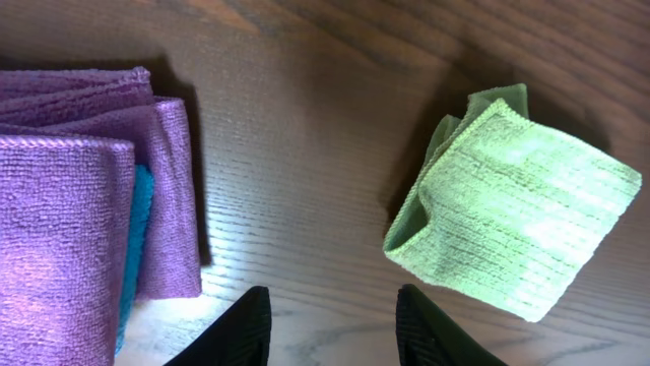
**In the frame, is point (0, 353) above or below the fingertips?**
Below

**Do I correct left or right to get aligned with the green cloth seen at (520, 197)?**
Right

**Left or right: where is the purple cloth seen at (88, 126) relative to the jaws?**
Left

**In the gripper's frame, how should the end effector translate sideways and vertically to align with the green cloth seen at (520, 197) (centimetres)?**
Right 11.8 centimetres and down 2.3 centimetres

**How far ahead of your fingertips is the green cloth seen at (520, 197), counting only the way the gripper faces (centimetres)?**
10.5 centimetres

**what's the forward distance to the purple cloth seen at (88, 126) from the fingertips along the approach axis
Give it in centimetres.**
8.1 centimetres

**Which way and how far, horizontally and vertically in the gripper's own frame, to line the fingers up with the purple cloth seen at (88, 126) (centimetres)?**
Left 11.3 centimetres and up 2.8 centimetres

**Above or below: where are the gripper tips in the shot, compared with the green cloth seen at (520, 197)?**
Below

